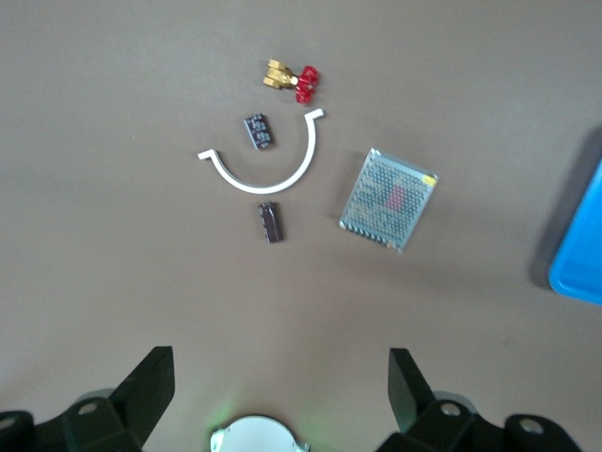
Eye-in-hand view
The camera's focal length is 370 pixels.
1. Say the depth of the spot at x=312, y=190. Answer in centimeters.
~57.7 cm
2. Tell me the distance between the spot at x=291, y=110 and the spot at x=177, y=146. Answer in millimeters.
~188 mm
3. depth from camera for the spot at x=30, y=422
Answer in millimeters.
~101 mm
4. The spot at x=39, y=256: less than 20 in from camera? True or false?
false
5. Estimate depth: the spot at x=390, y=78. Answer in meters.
~0.526 m
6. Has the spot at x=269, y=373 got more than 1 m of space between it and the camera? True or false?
false
